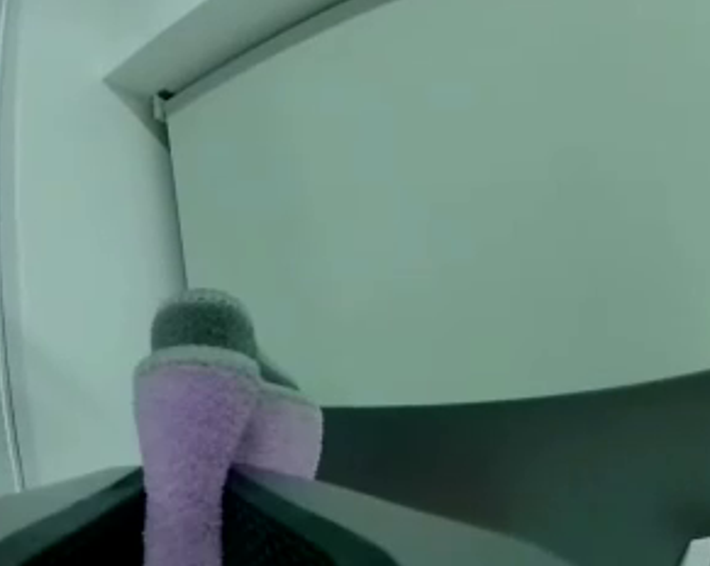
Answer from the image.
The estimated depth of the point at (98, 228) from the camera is 63.1 cm.
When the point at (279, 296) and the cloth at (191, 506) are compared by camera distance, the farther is the point at (279, 296).
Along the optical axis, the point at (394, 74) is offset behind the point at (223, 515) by 61.9 cm.
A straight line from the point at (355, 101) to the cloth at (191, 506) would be 76.8 cm long.
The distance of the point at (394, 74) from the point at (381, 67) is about 3.0 cm.
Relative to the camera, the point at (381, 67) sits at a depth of 71.0 cm.
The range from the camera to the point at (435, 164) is 68.5 cm.
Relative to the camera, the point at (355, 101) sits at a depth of 72.4 cm.
